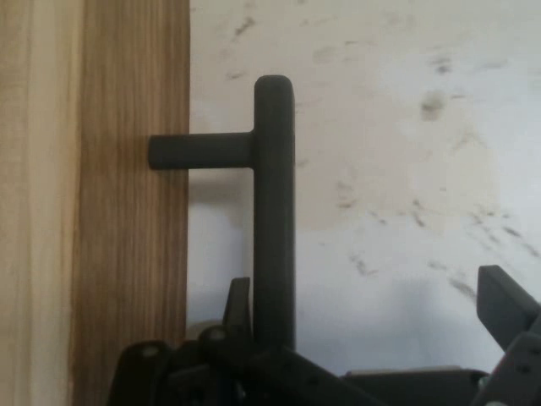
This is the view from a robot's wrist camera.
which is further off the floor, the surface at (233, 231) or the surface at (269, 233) the surface at (269, 233)
